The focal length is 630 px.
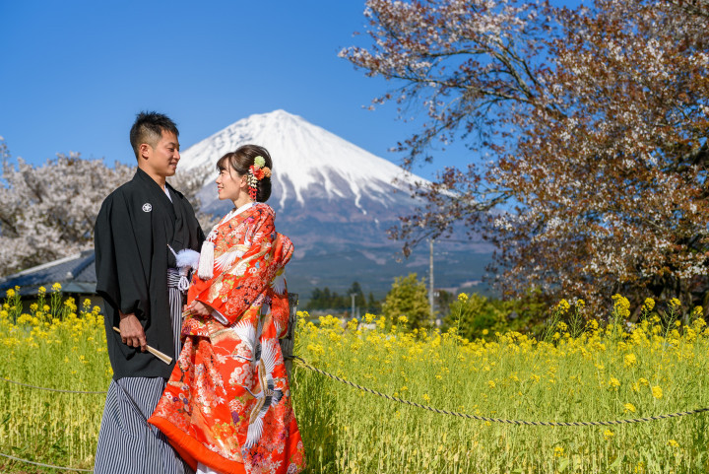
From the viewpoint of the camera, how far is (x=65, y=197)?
1061 inches

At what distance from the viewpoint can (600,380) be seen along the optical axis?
413 cm

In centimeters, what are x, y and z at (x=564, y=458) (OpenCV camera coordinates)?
(111, 117, 334)

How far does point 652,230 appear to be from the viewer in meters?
9.16

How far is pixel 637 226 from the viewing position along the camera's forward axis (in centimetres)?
922

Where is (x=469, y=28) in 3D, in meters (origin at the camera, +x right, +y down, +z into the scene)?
(2.21, -4.03, 12.17)

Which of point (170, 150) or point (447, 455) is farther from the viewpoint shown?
point (447, 455)

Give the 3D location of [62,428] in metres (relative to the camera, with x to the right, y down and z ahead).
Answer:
(-2.30, 1.51, 4.97)

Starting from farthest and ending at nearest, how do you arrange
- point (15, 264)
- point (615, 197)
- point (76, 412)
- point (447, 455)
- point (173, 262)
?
1. point (15, 264)
2. point (615, 197)
3. point (76, 412)
4. point (447, 455)
5. point (173, 262)

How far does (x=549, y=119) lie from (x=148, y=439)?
9.40 m

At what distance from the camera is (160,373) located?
9.73 ft

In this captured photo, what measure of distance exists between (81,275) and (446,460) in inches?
765

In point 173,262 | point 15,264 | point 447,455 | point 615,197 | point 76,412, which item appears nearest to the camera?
point 173,262

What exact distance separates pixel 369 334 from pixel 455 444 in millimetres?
1765

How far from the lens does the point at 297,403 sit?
13.4ft

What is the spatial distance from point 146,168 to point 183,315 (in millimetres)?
783

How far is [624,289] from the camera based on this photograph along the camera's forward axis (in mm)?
10203

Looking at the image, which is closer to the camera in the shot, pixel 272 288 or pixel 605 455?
pixel 272 288

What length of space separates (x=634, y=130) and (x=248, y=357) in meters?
8.21

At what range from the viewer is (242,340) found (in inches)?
114

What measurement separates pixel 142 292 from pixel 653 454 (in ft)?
9.33

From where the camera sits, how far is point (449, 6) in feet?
40.4

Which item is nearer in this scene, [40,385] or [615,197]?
[40,385]
